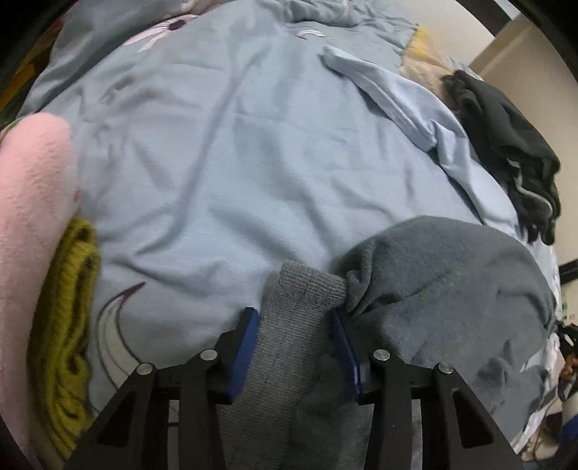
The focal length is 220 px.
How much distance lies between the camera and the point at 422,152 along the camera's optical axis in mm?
177

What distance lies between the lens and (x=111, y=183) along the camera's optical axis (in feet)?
0.302

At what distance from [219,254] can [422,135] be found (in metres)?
0.211

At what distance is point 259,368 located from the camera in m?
0.102

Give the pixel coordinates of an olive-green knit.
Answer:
(68, 325)

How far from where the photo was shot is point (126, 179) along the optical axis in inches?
3.70

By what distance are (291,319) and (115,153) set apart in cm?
14.6

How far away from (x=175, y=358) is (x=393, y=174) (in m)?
0.195

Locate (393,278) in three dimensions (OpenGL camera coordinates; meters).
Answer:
(0.058, -0.016, -0.116)

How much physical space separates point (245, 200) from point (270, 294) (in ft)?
0.194

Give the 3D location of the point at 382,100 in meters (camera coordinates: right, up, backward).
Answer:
(0.088, 0.148, -0.167)

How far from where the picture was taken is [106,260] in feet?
0.285

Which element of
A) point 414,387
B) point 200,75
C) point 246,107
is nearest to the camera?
point 414,387

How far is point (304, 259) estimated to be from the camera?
130mm

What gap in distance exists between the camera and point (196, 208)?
0.119 m

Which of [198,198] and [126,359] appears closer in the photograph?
[126,359]

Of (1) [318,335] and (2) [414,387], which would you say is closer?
(2) [414,387]

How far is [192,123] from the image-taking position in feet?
0.350
